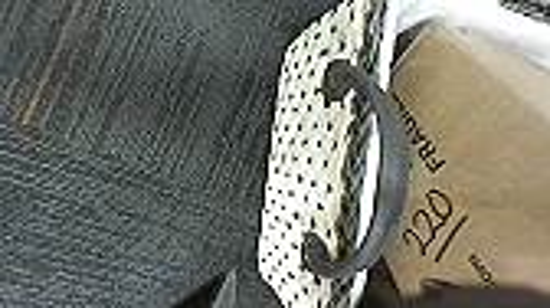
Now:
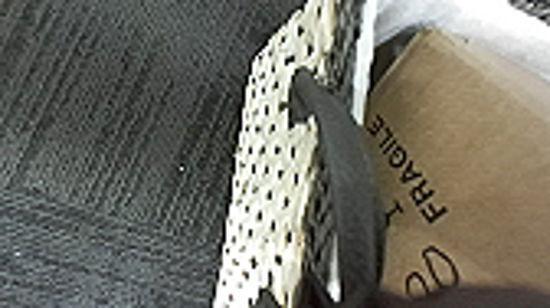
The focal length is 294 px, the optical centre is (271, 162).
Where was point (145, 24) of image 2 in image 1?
[194, 17]
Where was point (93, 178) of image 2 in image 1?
[154, 147]
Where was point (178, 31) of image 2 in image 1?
[221, 23]
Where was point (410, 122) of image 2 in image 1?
[418, 97]
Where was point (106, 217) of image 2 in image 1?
[164, 179]
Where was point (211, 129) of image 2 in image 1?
[247, 106]
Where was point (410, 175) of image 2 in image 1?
[418, 138]
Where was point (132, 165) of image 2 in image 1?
[185, 136]
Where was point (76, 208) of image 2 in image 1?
[142, 170]
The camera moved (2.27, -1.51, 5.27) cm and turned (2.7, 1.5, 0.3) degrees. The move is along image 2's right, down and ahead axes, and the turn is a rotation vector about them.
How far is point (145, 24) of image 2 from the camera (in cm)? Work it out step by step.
Same point in image 1: (194, 17)
Lens distortion: small
Without the rotation = (194, 17) rotated by (-2.7, -1.5, -0.3) degrees = (187, 33)
Shift in x = 187 − 145 = 42 px
Pixels from centre = 187 − 271 = -84 px
Depth = (focal length × move right − pixels from centre × move ahead) ÷ shift = (294 × 2.27 − (-84) × 5.27) ÷ 42 = (667.38 − (-442.68)) ÷ 42 = 1110.06 ÷ 42 = 26.4 cm
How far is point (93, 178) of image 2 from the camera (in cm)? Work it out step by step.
Same point in image 1: (154, 147)
Lens distortion: small
Without the rotation = (154, 147) rotated by (-2.7, -1.5, -0.3) degrees = (145, 161)
Shift in x = 145 − 93 = 52 px
Pixels from centre = 145 − 271 = -126 px
Depth = (focal length × move right − pixels from centre × move ahead) ÷ shift = (294 × 2.27 − (-126) × 5.27) ÷ 52 = (667.38 − (-664.02)) ÷ 52 = 1331.4 ÷ 52 = 25.6 cm
